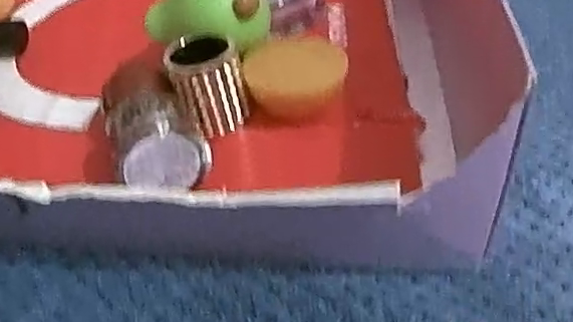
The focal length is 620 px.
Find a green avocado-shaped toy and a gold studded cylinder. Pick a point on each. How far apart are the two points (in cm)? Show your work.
Green avocado-shaped toy: pixel (216, 7), depth ~ 21.8 cm
Gold studded cylinder: pixel (205, 66), depth ~ 20.1 cm
Gap across the image ~ 2.5 cm
Depth gap = 21.8 - 20.1 = 1.7 cm
Distance = sqrt(gap across the image**2 + depth gap**2) = sqrt(2.5**2 + 1.7**2) = 3.0 cm
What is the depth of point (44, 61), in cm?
27.3
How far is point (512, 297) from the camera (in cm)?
15.5
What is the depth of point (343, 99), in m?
0.220
